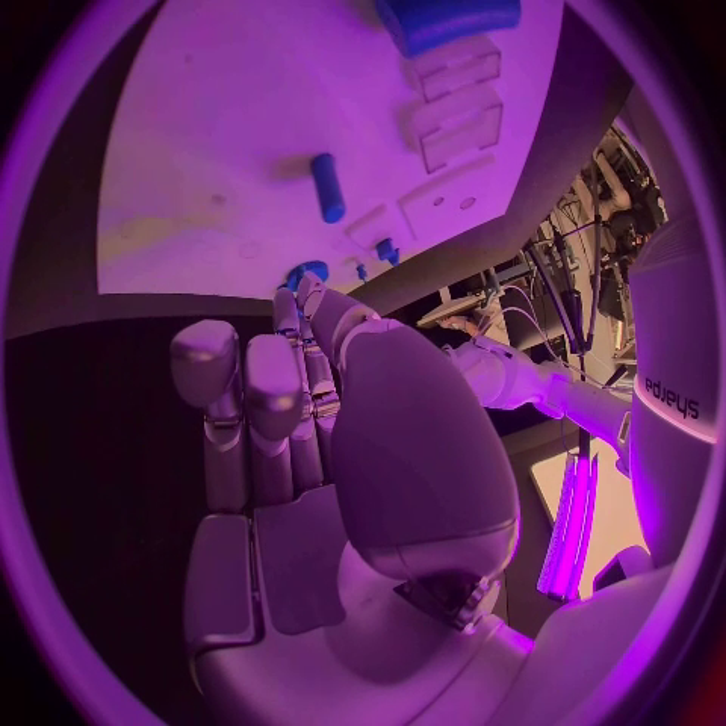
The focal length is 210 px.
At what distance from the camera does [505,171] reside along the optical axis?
0.16 m

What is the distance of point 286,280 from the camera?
0.27 metres

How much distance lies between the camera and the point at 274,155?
0.10 m

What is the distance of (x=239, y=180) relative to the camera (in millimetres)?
106

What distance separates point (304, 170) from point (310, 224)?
62 mm

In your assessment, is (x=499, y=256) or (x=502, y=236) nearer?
(x=502, y=236)

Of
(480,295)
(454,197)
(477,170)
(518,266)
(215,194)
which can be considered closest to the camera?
(215,194)

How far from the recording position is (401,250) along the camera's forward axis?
0.969ft

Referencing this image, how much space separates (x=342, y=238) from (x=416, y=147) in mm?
121

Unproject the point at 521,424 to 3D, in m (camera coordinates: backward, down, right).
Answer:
(-2.535, 0.782, 2.574)

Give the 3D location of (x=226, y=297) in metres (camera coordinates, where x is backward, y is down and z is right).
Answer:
(-0.248, -0.074, -0.186)

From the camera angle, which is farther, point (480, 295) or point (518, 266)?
point (480, 295)

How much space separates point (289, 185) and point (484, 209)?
278 mm

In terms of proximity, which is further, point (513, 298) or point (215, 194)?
point (513, 298)

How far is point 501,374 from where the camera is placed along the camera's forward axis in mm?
324

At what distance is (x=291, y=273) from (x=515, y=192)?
342 mm

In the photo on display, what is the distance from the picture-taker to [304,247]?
215 millimetres

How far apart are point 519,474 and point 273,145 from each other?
9.644 feet

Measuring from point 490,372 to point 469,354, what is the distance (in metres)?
0.05

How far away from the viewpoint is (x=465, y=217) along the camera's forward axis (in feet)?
0.81

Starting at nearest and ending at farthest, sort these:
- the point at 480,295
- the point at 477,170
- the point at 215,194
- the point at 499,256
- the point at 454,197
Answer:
1. the point at 215,194
2. the point at 477,170
3. the point at 454,197
4. the point at 499,256
5. the point at 480,295

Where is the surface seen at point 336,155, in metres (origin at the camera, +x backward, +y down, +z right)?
(-0.120, -0.123, -0.015)

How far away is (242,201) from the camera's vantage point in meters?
0.12
